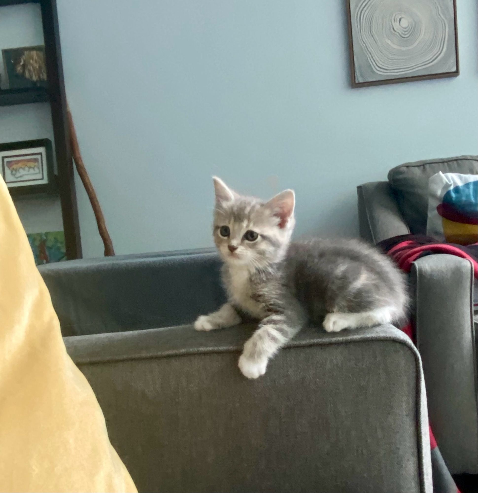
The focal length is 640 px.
depth from camera for the point at (2, 332)
[meters] Answer in a sentence.
Relative to the camera, the point at (2, 332) sits at a depth of 0.498 m.
Check whether the distance from the camera to the grey and white kitten exceeds 0.3 m. Write 1 for yes and 0 for no.
1
What is the depth value of the point at (328, 412)? [meters] Answer in a sentence.
Along the camera's viewing axis, the point at (328, 412) is 0.570 m out.
What distance separates the point at (418, 196) from the camera? [meters] Answer in a sentence.
The camera sees the point at (418, 196) at a depth of 1.050 m.
Give me the range from the camera to the point at (14, 335). [meters] Answer in a sentence.
Seen from the camera, the point at (14, 335) lies at a depth of 0.501 m.
what is distance between the point at (14, 335) and the grey and white kitten near (293, 277)
[meters] Answer in a sentence.
Measured in 3D, the distance from the point at (14, 335) to the grey and white kitten near (293, 277) is 0.321 m.
